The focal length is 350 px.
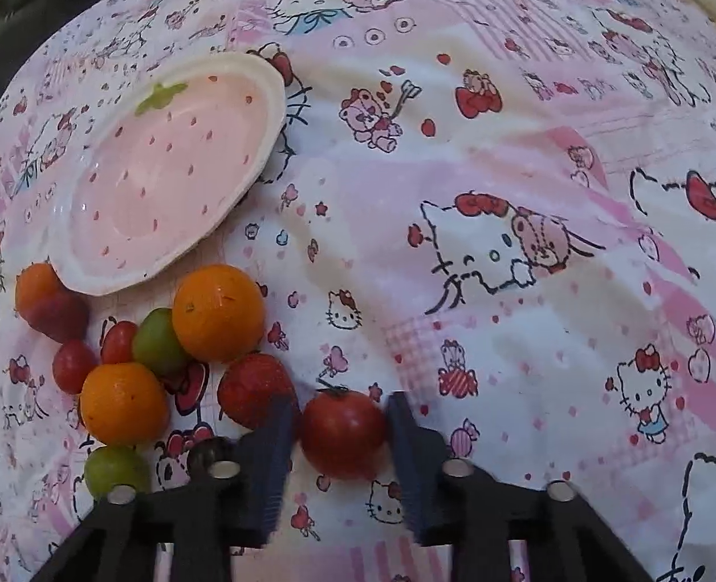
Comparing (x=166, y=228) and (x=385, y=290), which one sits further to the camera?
(x=166, y=228)

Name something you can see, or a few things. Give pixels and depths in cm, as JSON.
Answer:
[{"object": "red strawberry", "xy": [253, 388], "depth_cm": 12.6}, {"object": "round red tomato", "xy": [344, 435], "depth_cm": 10.8}]

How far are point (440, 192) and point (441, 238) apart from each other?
0.093 feet

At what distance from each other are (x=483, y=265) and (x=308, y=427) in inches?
3.47

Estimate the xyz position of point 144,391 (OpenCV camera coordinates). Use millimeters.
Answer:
(-91, 42, 126)

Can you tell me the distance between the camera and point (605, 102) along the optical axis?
145 millimetres

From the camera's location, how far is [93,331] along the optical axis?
17.3 centimetres

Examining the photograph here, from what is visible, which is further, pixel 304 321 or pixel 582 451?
pixel 304 321

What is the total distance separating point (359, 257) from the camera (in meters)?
0.142

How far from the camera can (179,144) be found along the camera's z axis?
0.716 ft

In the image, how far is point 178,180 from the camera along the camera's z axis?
206 mm

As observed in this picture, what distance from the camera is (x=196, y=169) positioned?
0.676 ft

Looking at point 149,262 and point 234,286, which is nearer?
point 234,286

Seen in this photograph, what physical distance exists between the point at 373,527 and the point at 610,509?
9.5 cm

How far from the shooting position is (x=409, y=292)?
0.134 metres

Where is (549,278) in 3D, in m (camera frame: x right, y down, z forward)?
(0.076, -0.006, 0.125)

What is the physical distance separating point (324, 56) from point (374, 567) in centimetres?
27.3

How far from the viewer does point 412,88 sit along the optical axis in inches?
6.95
